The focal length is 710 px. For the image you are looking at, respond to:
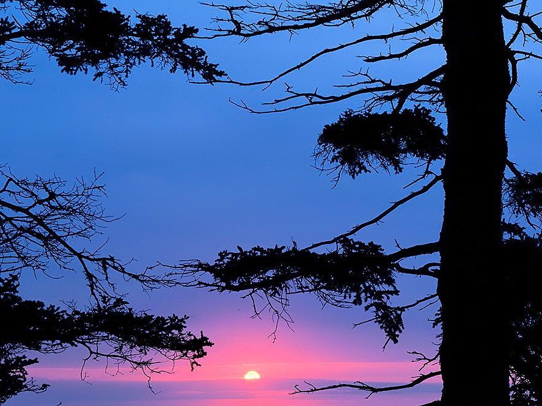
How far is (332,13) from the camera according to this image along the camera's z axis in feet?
24.6

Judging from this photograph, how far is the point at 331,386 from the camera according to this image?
7043 millimetres

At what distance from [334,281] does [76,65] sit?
407cm

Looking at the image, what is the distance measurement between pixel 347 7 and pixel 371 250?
2524mm

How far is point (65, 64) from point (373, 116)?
3675 mm

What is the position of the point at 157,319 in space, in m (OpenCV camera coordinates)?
(-1.40, 1.43, 8.64)

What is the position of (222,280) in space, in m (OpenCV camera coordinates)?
(-0.50, 0.80, 7.26)

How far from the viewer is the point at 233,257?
7356mm

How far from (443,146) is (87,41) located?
4306 mm

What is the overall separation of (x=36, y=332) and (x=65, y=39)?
3355mm

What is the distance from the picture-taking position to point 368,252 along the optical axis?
7268 mm

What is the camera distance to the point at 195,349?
8.68 metres

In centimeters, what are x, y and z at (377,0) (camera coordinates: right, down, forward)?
(111, -209, 762)

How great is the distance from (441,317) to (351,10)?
3.29 metres

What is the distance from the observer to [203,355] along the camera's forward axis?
8.64 metres

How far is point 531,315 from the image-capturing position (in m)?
7.51

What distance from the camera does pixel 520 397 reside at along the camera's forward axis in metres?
7.53

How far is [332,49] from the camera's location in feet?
24.0
